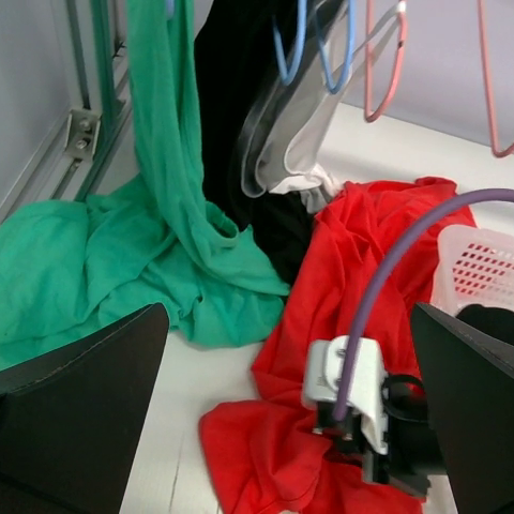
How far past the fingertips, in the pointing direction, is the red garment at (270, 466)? 1.2 cm
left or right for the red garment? Left
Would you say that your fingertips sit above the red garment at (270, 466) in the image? Yes
